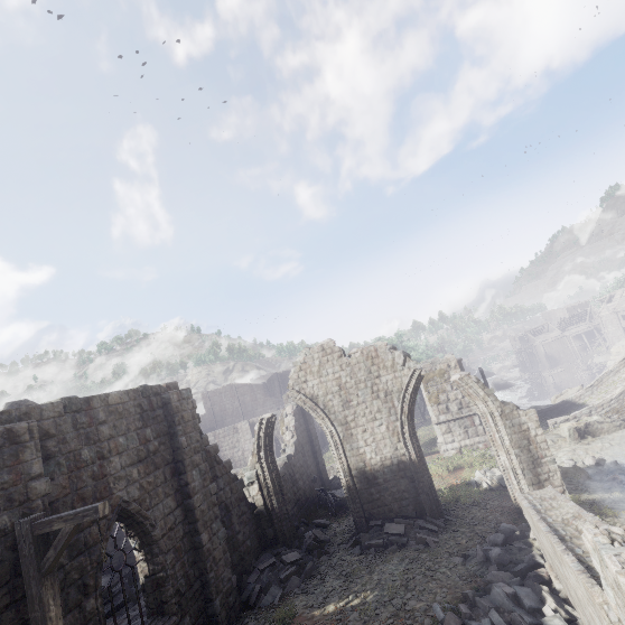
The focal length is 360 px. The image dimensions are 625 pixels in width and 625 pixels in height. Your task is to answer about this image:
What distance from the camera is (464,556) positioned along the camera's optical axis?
10291 millimetres

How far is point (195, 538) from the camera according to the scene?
34.0ft

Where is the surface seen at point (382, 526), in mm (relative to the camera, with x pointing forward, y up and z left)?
(13007, -8060, -2603)

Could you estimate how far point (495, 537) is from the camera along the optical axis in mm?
10235

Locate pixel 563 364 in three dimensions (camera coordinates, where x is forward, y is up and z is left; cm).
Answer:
(7623, -1171, -5411)

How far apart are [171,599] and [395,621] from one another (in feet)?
18.5

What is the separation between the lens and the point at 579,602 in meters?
5.69

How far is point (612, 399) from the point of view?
22.1m

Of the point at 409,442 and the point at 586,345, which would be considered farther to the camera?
the point at 586,345

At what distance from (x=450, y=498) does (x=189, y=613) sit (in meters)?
10.9

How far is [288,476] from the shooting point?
18.5 metres

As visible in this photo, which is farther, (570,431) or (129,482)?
(570,431)

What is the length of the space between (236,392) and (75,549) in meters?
53.6

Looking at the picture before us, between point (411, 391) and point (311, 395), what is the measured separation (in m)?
4.00

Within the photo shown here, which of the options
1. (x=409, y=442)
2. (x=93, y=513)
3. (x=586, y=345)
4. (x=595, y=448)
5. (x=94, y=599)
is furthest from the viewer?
(x=586, y=345)

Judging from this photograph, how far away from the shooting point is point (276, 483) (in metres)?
14.7

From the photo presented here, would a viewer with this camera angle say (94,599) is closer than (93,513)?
No

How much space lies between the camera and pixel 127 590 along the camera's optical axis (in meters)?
12.7

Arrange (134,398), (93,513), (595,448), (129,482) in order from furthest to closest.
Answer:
(595,448)
(134,398)
(129,482)
(93,513)

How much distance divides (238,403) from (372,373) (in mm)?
48926

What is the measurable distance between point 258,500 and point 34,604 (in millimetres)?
9895

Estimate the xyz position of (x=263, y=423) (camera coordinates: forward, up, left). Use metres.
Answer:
(14.91, -4.78, 2.05)

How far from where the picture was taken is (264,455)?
14769mm
